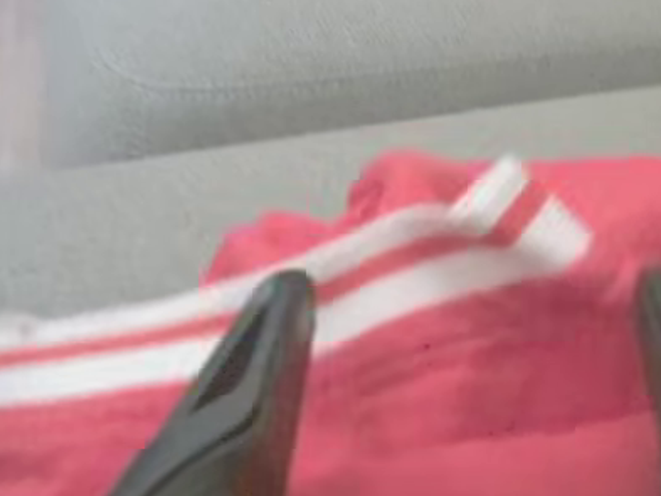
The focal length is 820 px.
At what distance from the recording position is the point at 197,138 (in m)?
0.50

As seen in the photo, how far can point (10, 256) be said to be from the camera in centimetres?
28.6

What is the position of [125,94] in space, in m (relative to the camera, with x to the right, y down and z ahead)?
(-0.120, -0.092, 0.516)

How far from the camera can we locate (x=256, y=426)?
0.08 meters

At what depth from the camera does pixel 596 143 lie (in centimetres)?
34.3

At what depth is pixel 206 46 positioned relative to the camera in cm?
52.2

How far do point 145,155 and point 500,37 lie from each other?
9.58 inches

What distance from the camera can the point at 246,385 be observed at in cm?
8.6

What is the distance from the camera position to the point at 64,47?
60.8 centimetres

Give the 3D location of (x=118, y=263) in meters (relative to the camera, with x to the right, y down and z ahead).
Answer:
(-0.067, 0.005, 0.279)

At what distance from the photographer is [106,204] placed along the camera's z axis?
31.6cm

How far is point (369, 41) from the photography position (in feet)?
1.75

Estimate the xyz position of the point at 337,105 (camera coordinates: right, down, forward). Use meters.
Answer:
(0.005, -0.089, 0.515)
